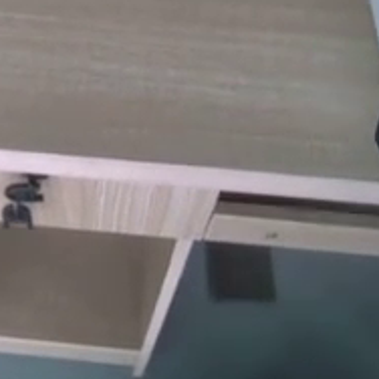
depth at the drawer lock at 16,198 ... 19 inches
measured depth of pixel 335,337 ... 47 inches
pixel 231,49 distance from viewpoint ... 20 inches
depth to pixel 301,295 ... 48 inches
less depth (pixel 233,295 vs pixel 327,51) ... pixel 327,51
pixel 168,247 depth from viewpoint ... 28 inches
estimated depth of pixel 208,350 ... 45 inches
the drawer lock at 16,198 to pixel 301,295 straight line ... 32 inches
